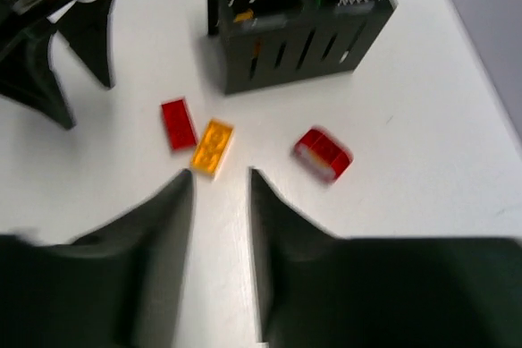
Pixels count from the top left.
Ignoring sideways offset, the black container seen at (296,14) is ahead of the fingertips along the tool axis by 248 mm.
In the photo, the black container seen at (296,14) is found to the right of the gripper.
